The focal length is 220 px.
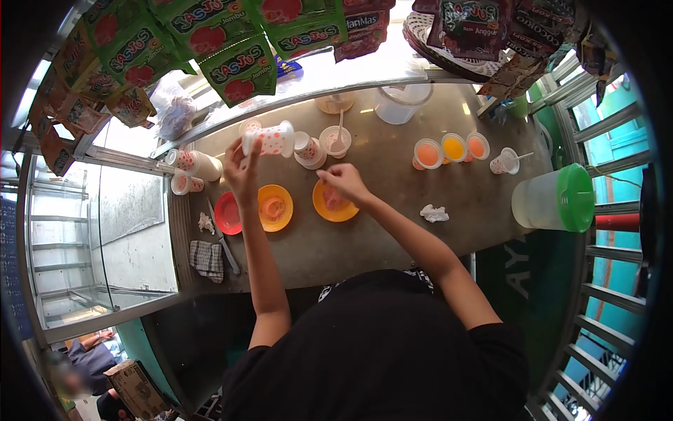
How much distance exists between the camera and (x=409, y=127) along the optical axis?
0.522 metres

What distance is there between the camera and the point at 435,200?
51.2 cm

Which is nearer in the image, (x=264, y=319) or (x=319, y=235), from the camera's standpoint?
(x=264, y=319)

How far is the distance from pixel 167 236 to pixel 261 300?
1.300 feet

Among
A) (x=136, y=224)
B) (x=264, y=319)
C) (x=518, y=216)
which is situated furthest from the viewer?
(x=136, y=224)

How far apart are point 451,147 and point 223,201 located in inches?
24.78

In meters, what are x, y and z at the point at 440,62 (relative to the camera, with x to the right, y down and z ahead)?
(0.207, -0.283, 0.279)

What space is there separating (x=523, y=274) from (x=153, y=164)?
1.558 meters

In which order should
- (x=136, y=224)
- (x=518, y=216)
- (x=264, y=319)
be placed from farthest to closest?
(x=136, y=224)
(x=518, y=216)
(x=264, y=319)

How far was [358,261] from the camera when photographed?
0.533 m

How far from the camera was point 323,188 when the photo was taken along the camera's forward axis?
0.543 metres

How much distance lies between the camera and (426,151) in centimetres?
44.7

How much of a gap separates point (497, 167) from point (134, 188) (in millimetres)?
1207

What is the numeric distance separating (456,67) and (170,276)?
2.833ft

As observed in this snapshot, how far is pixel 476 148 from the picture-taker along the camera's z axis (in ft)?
1.433

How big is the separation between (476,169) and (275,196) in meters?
0.574

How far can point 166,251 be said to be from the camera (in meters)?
0.507

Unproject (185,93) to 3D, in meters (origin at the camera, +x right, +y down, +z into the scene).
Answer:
(-0.376, -0.324, 0.406)

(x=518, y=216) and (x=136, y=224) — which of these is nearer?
(x=518, y=216)

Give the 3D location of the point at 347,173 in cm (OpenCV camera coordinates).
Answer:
(3.9, -8.8, 43.3)

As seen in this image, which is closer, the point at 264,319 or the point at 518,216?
the point at 264,319

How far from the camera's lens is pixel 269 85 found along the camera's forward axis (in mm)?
193

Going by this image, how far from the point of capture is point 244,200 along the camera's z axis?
13.70 inches
